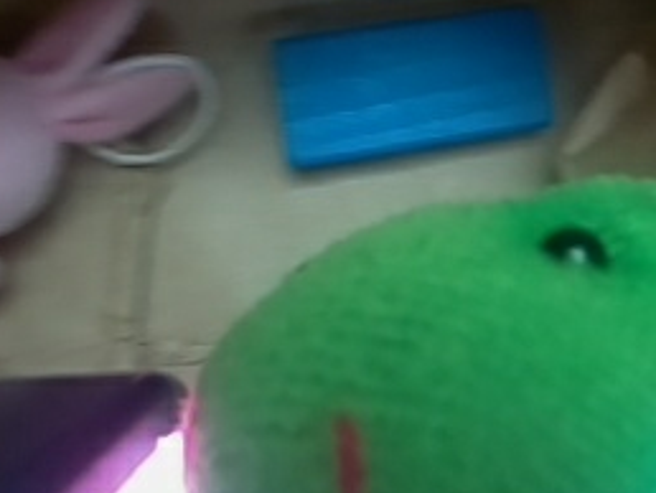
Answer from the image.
What's the range from the camera to the spot at (x=136, y=74)? Give it in mm. A rough figure will do.
168 mm

Along the viewing direction, how far away is the spot at (x=319, y=34)? Give it in mm. A rough figure will do.
188 mm

What's the z-distance of the spot at (x=212, y=237) from the camera? Give it in mm. A rough figure will do.
193 mm

Find the depth of the spot at (x=130, y=252). Give it in mm. A rough figure will do.
191 mm

I'm wondering how far the spot at (x=212, y=237) is from the spot at (x=130, y=252). Give it in mm. A rough figure will do.
18 mm

From the camera's point of view, is the spot at (x=525, y=67) more than 100 mm away? Return a boolean.
true

